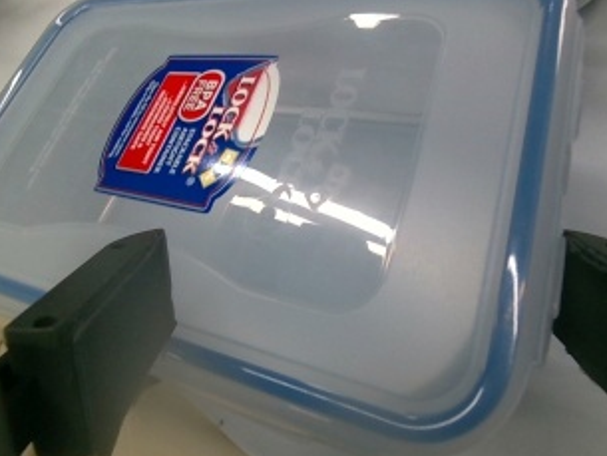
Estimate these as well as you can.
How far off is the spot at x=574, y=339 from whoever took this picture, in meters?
approx. 0.086 m
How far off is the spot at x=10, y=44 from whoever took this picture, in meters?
approx. 0.337 m
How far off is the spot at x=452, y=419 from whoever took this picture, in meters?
approx. 0.087 m
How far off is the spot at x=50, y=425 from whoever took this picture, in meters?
approx. 0.064 m
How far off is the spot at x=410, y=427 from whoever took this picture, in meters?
approx. 0.088 m
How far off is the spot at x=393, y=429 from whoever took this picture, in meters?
approx. 0.089 m
